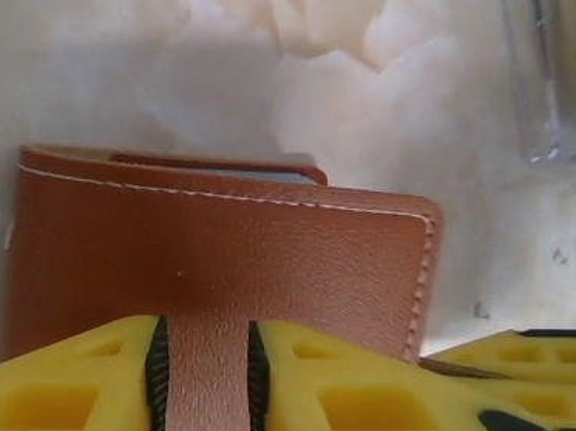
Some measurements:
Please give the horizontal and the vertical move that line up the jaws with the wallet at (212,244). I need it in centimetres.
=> 0.0 cm right, 0.9 cm up
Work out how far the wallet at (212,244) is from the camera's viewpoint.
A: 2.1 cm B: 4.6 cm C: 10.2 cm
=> C
